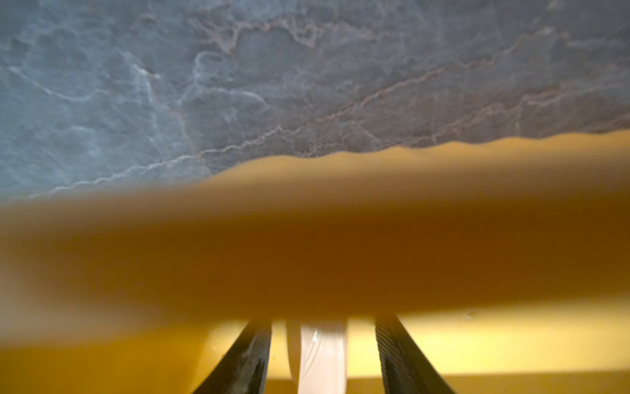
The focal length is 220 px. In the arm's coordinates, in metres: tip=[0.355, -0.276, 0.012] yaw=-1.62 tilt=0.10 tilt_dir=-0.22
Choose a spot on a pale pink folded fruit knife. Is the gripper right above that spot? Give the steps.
Pale pink folded fruit knife: pixel (322, 358)
Going straight down, the gripper lands at: (319, 320)
Gap right in the image ≈ 0.001 m
Gap up in the image ≈ -0.012 m
Image right, in the arm's axes = (cos(yaw), sin(yaw)) = (cos(-1.62), sin(-1.62)) = (-0.049, -0.999)
Image up, in the arm's axes = (-sin(yaw), cos(yaw)) = (0.999, -0.049)
Move = gap right × image right + gap up × image up = 0.001 × (-0.049, -0.999) + (-0.012) × (0.999, -0.049) = (-0.012, 0.000) m
New position = tip + move = (0.355, -0.276) + (-0.012, 0.000) = (0.343, -0.276) m
Length of the move = √((-0.012)² + 0.000²) = 0.012 m
Lined up (within 0.02 m)? 0.012 < 0.02, so yes
